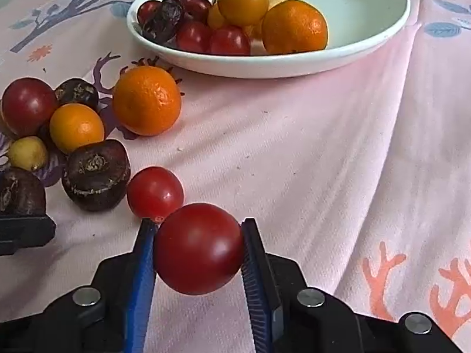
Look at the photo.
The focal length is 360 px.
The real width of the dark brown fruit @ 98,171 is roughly 4.0 cm.
